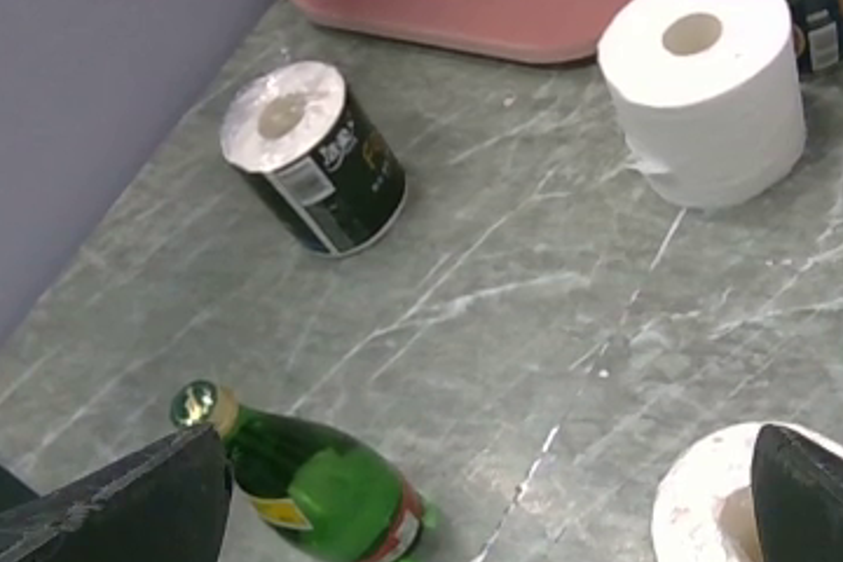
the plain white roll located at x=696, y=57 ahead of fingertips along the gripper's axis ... 381 mm
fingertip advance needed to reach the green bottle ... 161 mm
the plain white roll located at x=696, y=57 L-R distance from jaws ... right 104 mm
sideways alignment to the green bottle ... left 97 mm
